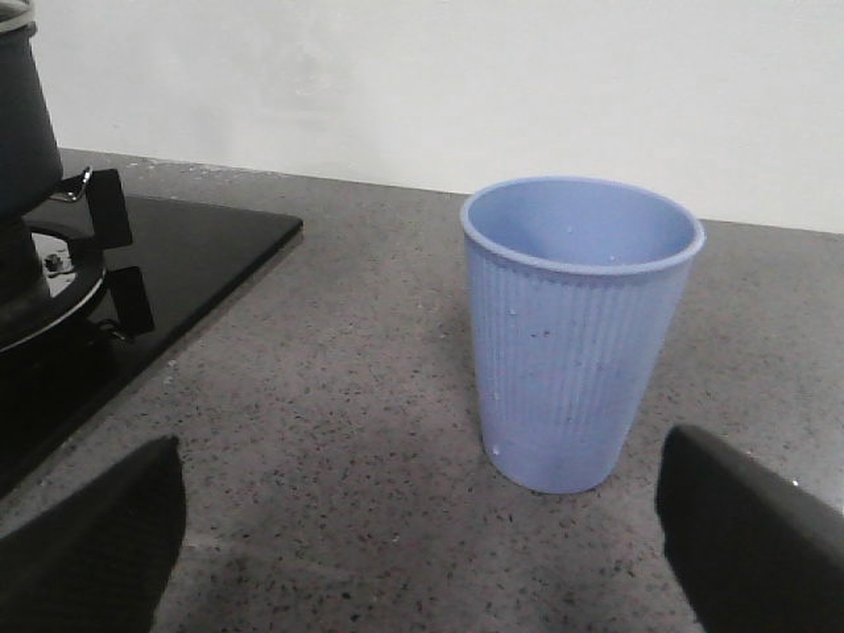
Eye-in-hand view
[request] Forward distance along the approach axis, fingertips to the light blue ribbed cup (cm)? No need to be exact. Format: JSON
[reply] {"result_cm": 8}
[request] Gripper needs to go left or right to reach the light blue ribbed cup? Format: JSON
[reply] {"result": "right"}
